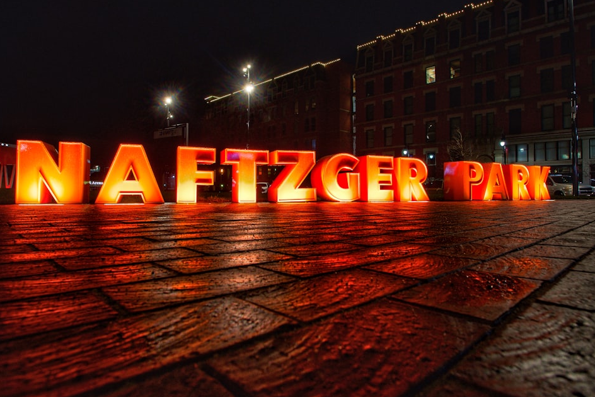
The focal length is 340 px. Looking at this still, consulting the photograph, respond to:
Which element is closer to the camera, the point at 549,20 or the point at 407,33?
the point at 549,20

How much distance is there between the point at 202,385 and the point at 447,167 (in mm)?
13919

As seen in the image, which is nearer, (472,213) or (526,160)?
(472,213)

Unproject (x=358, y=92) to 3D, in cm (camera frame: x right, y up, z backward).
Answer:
(672, 1170, -3769)

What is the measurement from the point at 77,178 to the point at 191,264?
8024 millimetres

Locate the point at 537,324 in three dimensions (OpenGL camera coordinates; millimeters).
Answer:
(729, -383, -1045)

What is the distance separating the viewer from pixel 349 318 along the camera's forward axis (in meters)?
1.08

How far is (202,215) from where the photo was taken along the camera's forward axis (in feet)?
18.0

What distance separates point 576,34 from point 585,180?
1127cm

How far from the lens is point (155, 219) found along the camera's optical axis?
4.70m

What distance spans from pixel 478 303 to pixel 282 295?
2.35ft

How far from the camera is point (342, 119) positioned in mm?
41523

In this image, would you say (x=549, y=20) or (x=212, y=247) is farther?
(x=549, y=20)

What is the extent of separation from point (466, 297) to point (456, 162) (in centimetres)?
1302

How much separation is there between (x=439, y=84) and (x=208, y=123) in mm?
21857

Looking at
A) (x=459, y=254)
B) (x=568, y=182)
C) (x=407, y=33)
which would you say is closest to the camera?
(x=459, y=254)

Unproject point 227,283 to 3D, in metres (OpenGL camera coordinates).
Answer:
(-0.31, -0.37, -1.49)

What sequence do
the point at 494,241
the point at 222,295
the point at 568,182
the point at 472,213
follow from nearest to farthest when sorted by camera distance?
1. the point at 222,295
2. the point at 494,241
3. the point at 472,213
4. the point at 568,182

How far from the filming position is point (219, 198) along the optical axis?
12.8 metres

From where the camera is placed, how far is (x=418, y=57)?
33.5 meters

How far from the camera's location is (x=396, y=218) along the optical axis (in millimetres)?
5039

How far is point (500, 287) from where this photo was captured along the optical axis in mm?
1448

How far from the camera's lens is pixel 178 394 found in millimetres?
653
